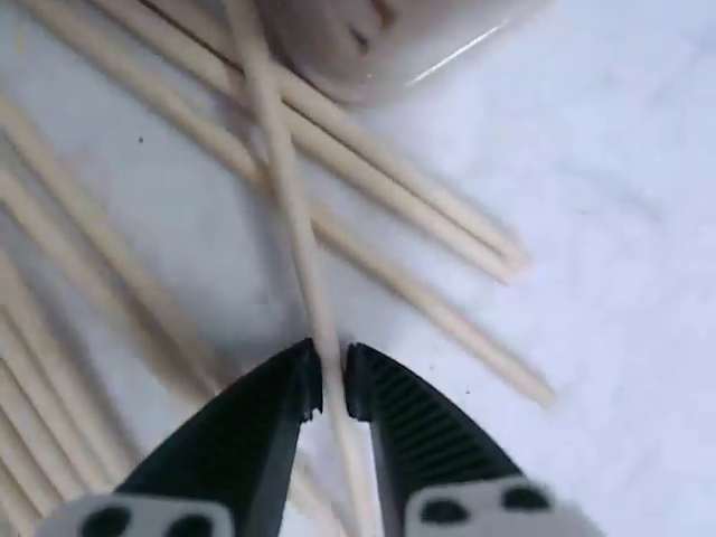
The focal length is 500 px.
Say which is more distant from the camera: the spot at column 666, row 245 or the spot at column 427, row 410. The spot at column 666, row 245 lies farther out.
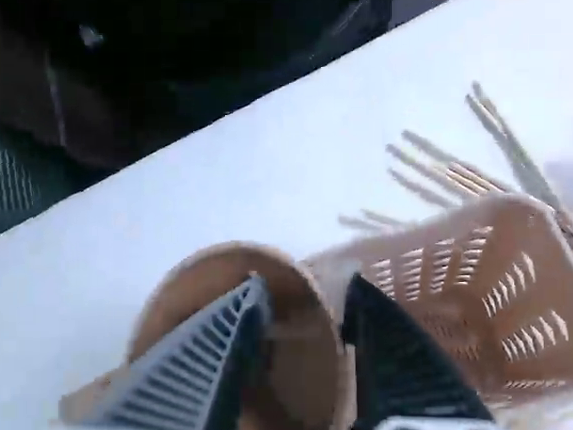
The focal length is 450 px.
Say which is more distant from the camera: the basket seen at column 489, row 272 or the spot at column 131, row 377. The basket seen at column 489, row 272 lies farther out.
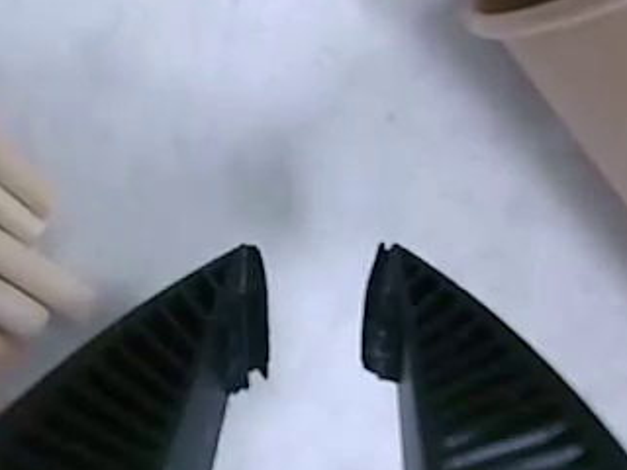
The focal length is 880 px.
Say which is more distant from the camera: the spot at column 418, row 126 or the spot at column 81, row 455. The spot at column 418, row 126 lies farther out.
